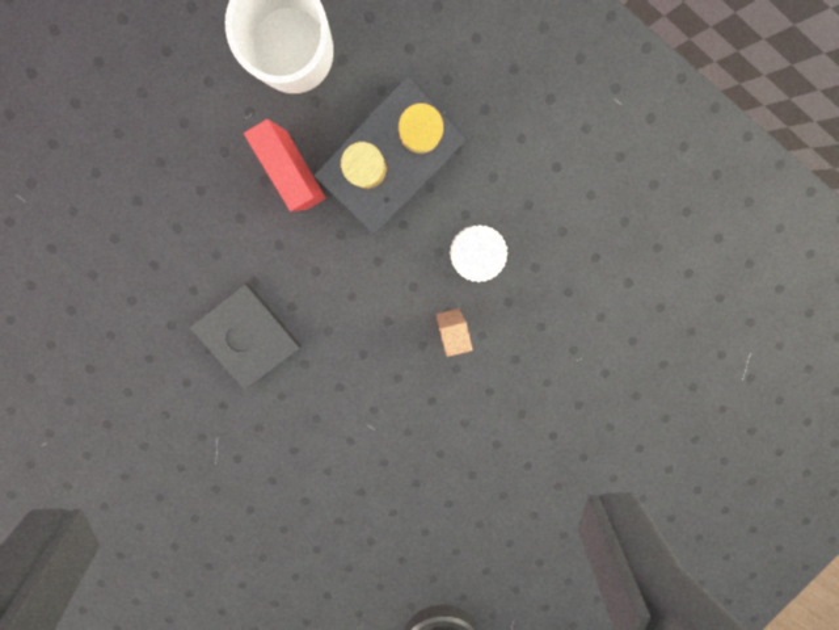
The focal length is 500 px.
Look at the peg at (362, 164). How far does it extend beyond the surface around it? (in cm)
5 cm
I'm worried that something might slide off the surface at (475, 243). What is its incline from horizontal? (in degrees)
0 deg
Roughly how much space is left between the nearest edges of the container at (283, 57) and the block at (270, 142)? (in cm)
3 cm
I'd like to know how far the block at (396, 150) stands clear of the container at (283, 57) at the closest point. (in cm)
5 cm
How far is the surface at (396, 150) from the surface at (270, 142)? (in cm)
11 cm
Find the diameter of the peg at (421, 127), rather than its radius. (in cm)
4 cm
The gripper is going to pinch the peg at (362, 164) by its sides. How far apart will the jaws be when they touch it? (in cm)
3 cm
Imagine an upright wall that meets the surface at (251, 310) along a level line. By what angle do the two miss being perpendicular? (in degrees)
0 deg
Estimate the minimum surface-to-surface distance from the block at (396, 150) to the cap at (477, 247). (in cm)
6 cm
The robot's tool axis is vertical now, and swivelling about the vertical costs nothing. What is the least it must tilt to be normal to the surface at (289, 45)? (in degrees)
0 deg
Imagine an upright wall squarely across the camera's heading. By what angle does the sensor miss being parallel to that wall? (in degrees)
77 deg
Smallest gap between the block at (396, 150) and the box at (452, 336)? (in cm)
10 cm
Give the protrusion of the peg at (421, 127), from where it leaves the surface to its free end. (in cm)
2 cm
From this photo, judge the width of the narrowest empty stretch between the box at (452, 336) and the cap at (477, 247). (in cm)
3 cm
